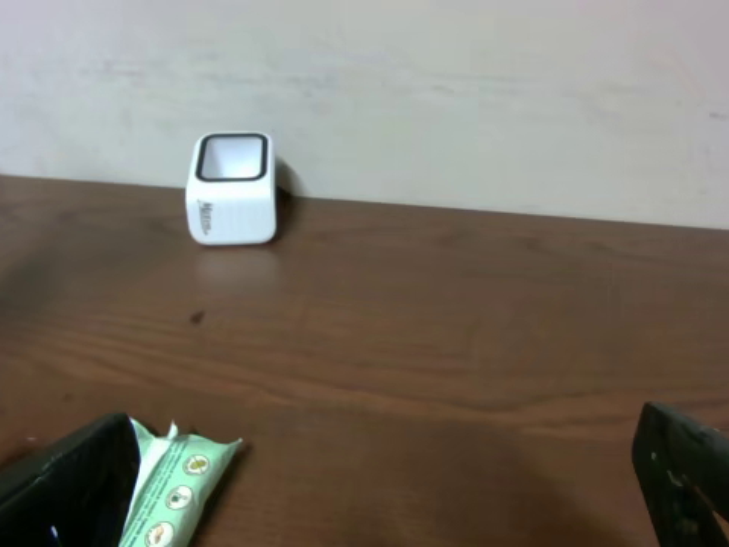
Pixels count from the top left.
[request] Break down the path from the hand to the green packet at pixel (184, 464) into its three gripper-frame parts.
[reply] left: 10.0 cm; down: 12.5 cm; forward: 11.7 cm
[request] State whether the white barcode scanner at pixel (231, 187) appears left or right of the gripper.
[reply] left
[request] Please estimate how far the white barcode scanner at pixel (231, 187) lies ahead of the gripper tips along its pointing axis.
[reply] 40.5 cm
